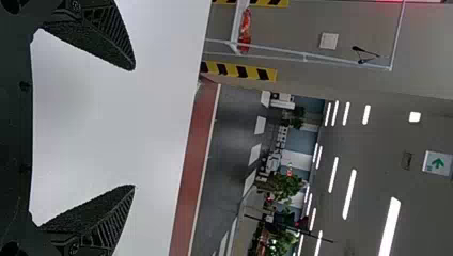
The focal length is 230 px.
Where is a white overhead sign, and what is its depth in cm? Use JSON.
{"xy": [438, 162], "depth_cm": 239.0}
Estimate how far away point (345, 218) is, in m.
5.639
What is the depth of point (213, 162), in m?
3.513
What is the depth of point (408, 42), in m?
1.691
